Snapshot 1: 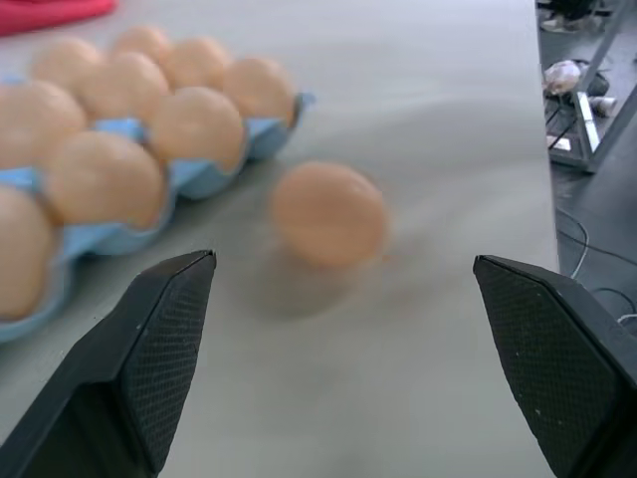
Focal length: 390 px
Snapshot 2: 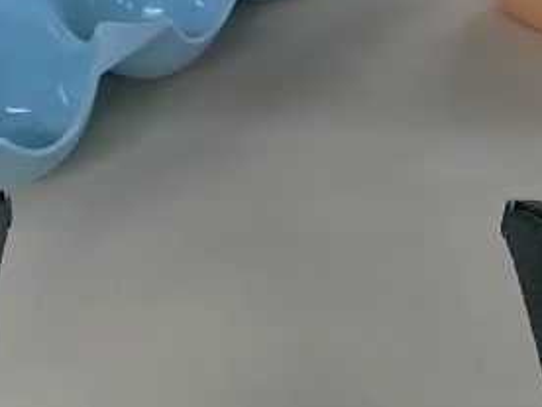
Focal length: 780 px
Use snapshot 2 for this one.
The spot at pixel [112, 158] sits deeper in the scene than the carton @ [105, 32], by 3 cm.
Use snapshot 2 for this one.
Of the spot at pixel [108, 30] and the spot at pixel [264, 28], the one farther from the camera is the spot at pixel [264, 28].
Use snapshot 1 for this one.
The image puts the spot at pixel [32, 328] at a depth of 13 cm.
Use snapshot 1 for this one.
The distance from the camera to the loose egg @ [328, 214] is 14 cm.
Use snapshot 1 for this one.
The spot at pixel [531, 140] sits 24 cm from the camera.
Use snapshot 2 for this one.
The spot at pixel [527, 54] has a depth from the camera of 20 cm.
